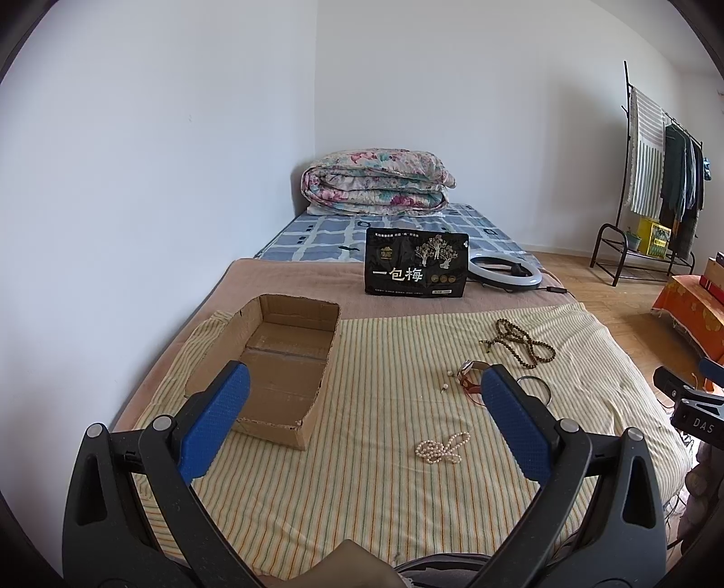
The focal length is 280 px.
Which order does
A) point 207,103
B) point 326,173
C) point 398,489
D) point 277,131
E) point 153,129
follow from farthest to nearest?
point 326,173 > point 277,131 > point 207,103 > point 153,129 > point 398,489

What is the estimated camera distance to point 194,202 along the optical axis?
21.01 inches

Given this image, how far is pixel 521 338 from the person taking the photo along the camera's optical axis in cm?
47.0

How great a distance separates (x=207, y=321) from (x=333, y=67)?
166.8 cm

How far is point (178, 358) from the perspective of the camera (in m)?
0.409

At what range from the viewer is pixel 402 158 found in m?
1.207

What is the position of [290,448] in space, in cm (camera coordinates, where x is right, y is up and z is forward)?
(-9.2, -20.5, 29.9)

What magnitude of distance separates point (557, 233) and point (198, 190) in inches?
89.77

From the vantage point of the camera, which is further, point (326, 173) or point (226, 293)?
point (326, 173)

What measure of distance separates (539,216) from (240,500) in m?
2.224

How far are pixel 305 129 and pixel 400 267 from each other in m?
1.199

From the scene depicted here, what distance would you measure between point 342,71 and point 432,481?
1.922 meters

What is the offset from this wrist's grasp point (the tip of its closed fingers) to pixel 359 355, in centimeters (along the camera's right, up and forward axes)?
(-0.6, -8.3, 33.1)

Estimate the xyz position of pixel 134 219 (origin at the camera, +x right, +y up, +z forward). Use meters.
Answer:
(-0.398, 0.115, 0.352)

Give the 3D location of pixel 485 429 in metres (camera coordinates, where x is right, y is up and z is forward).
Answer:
(0.167, -0.196, 0.317)

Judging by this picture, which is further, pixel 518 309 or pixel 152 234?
pixel 518 309

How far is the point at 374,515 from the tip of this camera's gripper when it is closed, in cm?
23.2

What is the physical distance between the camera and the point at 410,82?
137.8 centimetres

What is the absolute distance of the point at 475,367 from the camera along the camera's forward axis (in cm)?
42.0

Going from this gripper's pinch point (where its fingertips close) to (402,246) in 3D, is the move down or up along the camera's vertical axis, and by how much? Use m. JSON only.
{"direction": "up", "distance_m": 0.121}

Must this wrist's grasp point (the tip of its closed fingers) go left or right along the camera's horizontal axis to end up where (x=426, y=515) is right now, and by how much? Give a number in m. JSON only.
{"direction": "right", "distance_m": 0.069}

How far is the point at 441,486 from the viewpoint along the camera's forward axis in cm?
25.2

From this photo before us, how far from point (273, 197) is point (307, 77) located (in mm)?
880

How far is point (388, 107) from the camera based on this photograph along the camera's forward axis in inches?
57.90

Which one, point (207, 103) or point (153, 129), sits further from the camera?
point (207, 103)

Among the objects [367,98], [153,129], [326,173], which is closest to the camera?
[153,129]

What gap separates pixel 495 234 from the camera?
1.164 metres
